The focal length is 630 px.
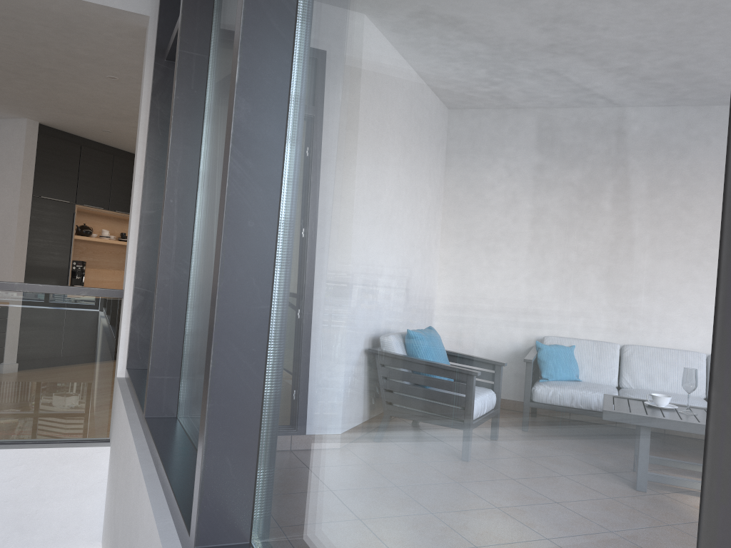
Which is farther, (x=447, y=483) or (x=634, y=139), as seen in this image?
(x=447, y=483)

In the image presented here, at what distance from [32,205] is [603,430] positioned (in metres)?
7.42

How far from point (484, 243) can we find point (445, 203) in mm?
103

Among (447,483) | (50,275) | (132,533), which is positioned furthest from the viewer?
(50,275)

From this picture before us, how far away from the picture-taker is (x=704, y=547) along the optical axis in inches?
11.1

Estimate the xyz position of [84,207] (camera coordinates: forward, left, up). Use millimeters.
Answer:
(7499, 3327, 791)

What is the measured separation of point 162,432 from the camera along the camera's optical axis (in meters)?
2.28

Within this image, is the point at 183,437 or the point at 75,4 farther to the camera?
the point at 75,4

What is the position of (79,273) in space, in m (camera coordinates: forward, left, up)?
(7.64, 3.45, 0.00)

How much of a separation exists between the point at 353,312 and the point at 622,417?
552 millimetres

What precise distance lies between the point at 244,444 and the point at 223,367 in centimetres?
18

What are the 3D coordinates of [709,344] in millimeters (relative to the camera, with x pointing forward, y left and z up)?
(426, -232, -47)

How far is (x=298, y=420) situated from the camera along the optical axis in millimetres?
1188

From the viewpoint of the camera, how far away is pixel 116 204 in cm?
798

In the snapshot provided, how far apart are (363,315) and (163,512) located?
1.07 meters

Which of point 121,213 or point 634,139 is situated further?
point 121,213

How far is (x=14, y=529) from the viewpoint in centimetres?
345

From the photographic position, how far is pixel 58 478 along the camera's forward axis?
3530 mm

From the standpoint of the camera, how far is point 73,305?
3.64 m

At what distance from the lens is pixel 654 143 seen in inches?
19.0

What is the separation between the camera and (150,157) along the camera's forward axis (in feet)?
11.9

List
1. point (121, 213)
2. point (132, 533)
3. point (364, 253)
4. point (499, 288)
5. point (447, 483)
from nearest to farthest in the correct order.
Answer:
1. point (499, 288)
2. point (447, 483)
3. point (364, 253)
4. point (132, 533)
5. point (121, 213)

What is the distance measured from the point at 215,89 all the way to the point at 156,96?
1.48 meters
